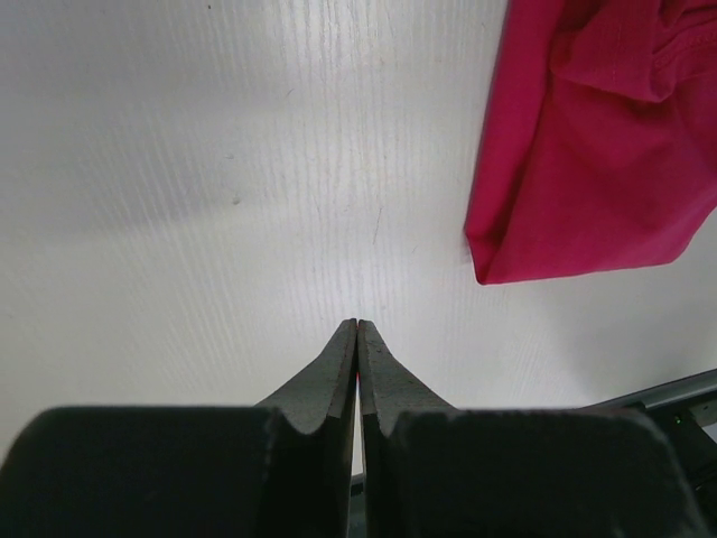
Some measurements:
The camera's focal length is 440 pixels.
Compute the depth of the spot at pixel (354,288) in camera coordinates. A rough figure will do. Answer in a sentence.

The spot at pixel (354,288) has a depth from the camera of 0.27 m.

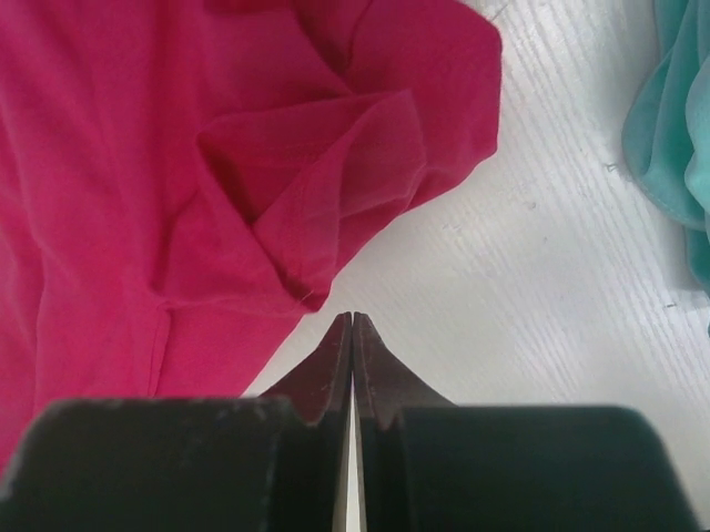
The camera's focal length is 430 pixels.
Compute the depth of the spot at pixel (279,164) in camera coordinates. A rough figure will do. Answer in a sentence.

The spot at pixel (279,164) has a depth from the camera of 0.16 m.

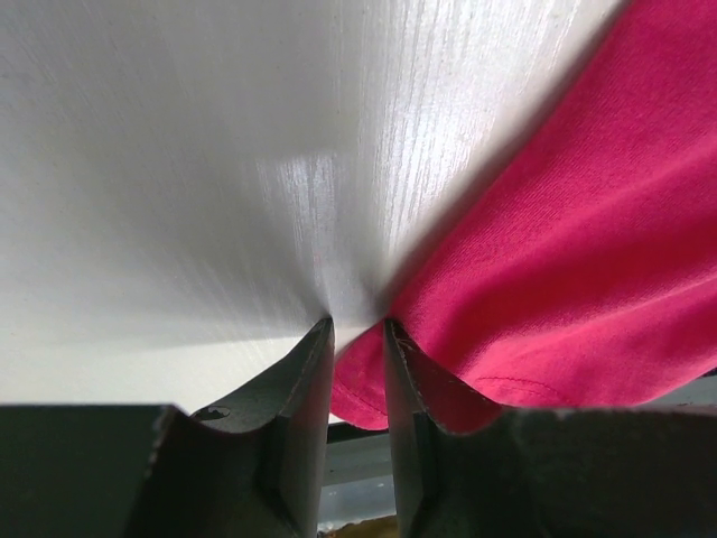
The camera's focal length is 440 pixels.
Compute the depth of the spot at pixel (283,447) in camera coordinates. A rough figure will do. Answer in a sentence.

The spot at pixel (283,447) has a depth from the camera of 0.07 m.

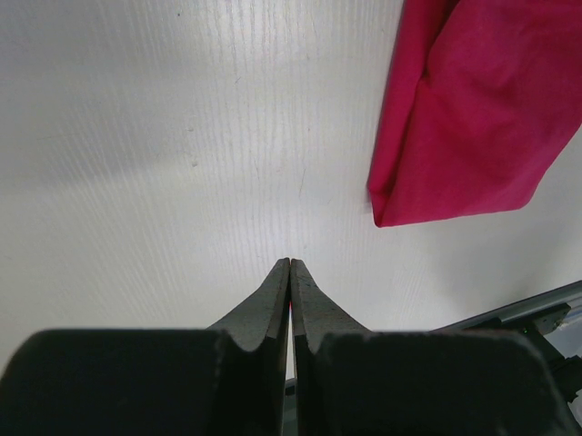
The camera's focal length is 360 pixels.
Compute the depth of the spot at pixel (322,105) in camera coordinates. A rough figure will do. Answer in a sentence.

The spot at pixel (322,105) has a depth from the camera of 0.23 m.

